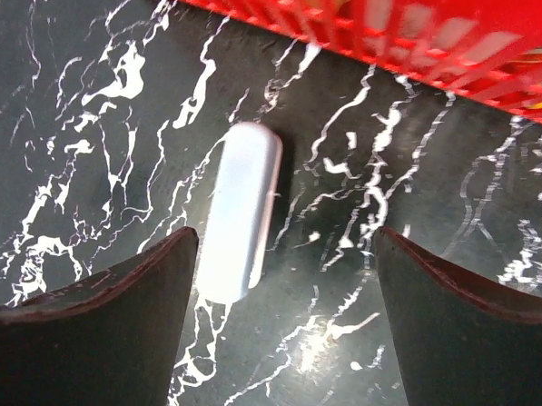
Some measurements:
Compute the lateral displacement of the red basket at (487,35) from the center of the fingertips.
0.072 metres right
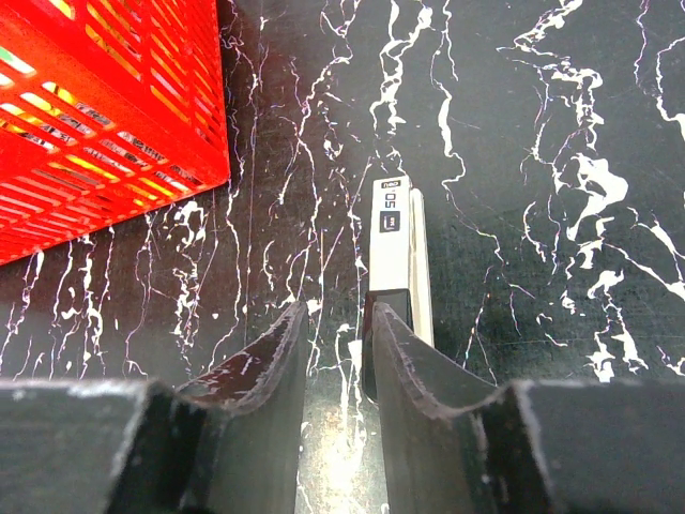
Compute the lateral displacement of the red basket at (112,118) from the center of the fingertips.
0.135 metres left
